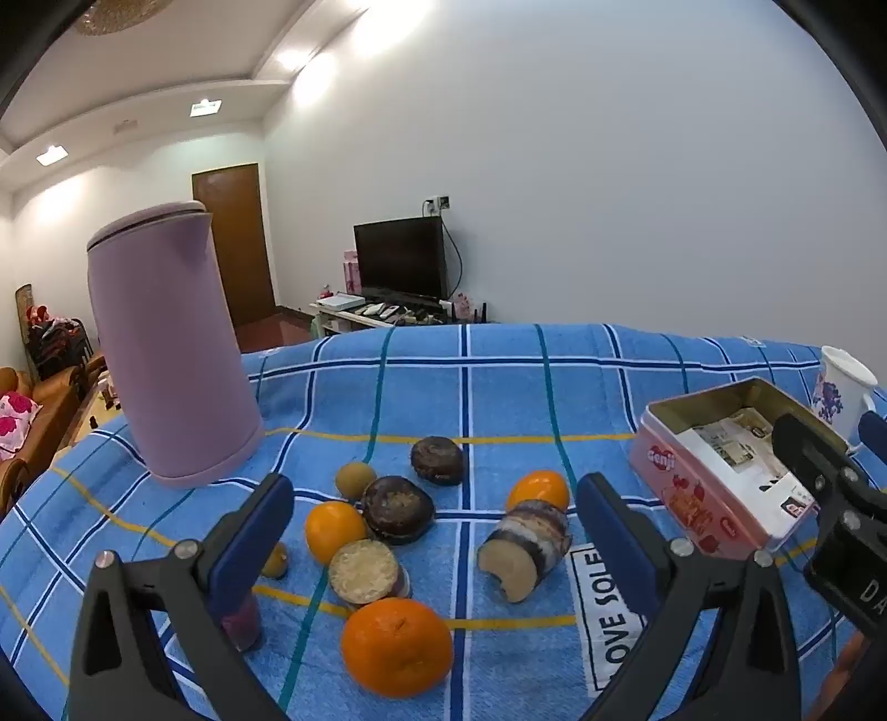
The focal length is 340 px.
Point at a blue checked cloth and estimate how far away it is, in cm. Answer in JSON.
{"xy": [528, 396], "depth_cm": 30.0}
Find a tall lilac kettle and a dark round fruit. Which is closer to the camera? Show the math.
Tall lilac kettle: pixel (167, 339), depth: about 19.7 cm
Dark round fruit: pixel (436, 459), depth: about 23.1 cm
Compare the depths: 19.7 < 23.1
Closer to the camera: tall lilac kettle
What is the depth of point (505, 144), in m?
1.27
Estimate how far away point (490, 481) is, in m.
0.24
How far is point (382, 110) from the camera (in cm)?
169.9
